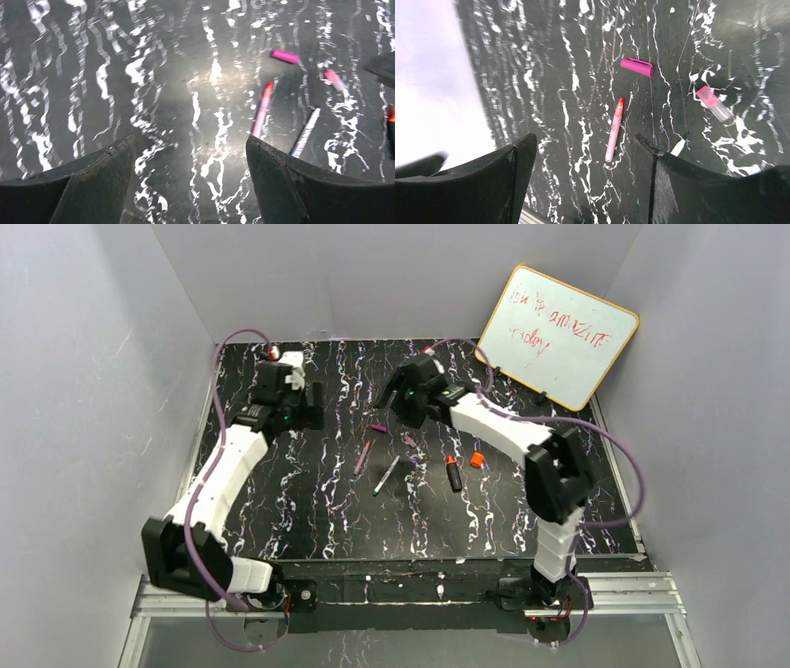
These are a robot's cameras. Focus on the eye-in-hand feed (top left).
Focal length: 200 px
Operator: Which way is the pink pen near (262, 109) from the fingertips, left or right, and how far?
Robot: Right: 11.4 cm
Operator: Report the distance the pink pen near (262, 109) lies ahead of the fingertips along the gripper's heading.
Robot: Roughly 13.4 cm
